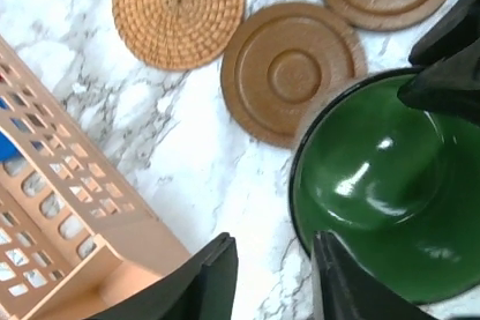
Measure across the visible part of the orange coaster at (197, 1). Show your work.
Actual size ~ 10.6 cm
Endpoints: (112, 1), (244, 1)
Size in pixels = 244 - 112 = 132 px
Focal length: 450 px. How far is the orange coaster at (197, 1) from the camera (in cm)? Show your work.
Depth = focal length * actual size / size in pixels = 450 * 10.6 / 132 = 36.1 cm
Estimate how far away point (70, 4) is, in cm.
36.3
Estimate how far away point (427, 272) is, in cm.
20.8
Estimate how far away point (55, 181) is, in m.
0.28
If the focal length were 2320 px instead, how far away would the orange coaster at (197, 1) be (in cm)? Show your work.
Depth = focal length * actual size / size in pixels = 2320 * 10.6 / 132 = 186.3 cm
